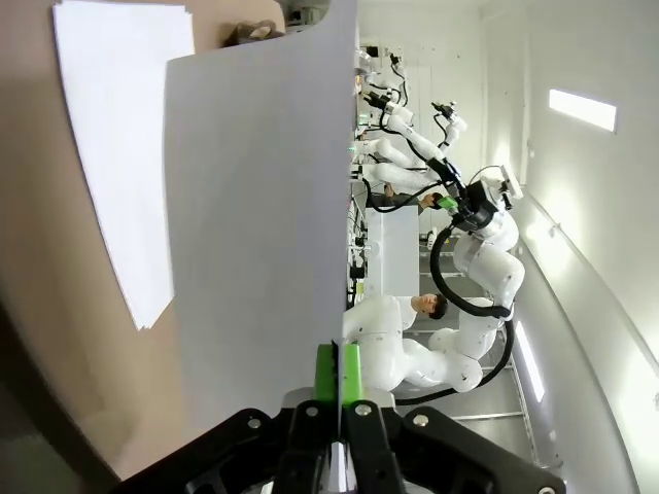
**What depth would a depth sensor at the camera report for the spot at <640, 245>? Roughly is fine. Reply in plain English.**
Its depth is about 6 feet.

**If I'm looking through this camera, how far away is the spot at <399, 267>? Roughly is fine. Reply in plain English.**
8 feet.

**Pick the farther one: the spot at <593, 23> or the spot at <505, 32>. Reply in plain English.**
My answer is the spot at <505, 32>.

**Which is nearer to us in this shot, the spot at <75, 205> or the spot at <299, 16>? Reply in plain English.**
The spot at <75, 205> is nearer.

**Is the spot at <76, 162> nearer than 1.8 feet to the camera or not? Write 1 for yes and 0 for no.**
1

